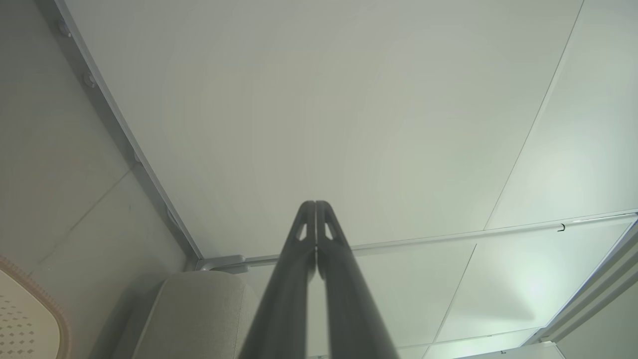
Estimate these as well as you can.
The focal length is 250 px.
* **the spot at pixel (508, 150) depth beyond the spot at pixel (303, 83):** 12.2 cm
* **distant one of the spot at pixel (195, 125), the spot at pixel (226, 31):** The spot at pixel (195, 125)
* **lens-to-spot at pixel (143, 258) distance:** 69.8 cm
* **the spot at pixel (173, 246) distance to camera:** 85.6 cm
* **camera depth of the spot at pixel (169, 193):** 75.5 cm
